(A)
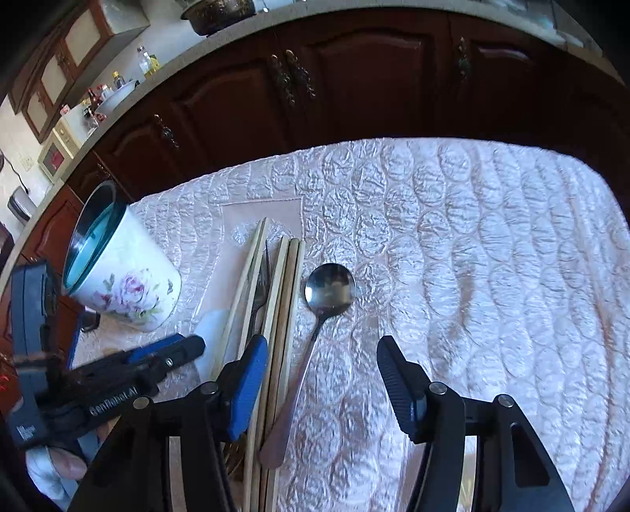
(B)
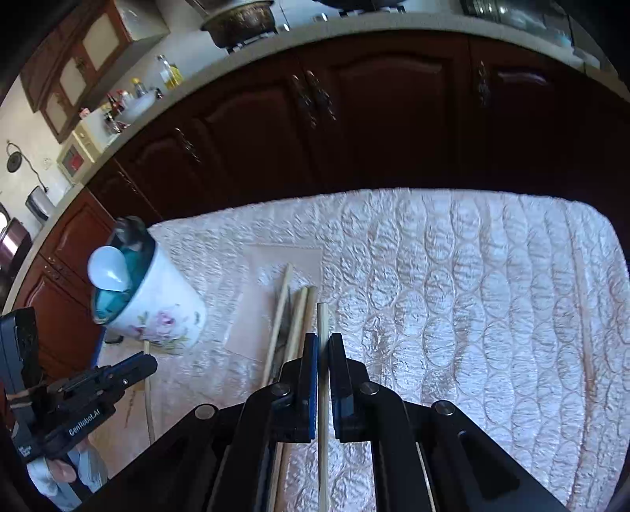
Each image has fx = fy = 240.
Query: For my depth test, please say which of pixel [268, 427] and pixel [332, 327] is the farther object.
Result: pixel [332, 327]
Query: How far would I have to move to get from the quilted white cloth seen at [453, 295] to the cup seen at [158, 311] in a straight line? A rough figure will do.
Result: roughly 29 centimeters
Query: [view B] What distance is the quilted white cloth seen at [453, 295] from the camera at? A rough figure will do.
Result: roughly 20 centimeters
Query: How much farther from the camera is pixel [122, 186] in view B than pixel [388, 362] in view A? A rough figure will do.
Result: 65 centimeters
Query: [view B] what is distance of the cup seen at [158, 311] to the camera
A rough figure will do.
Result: roughly 21 centimeters
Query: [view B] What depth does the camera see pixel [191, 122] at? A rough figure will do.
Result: roughly 53 centimeters
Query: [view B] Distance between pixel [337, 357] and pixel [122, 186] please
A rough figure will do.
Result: roughly 115 centimeters
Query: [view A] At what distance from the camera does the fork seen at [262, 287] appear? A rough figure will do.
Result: roughly 21 centimeters
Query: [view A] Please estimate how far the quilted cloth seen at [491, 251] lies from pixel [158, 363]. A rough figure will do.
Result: roughly 26 centimeters
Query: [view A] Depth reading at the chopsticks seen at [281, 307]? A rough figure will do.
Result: roughly 19 centimeters
